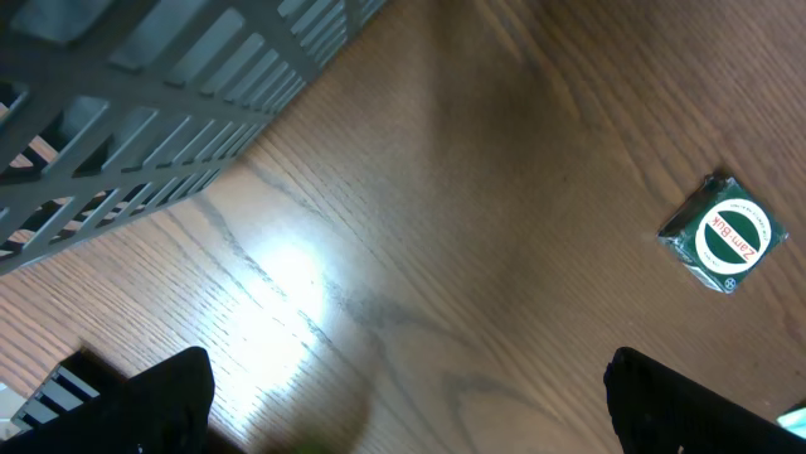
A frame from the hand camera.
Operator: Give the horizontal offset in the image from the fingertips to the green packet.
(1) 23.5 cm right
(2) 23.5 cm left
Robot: 1
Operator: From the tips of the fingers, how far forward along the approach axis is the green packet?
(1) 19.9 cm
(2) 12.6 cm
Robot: 1
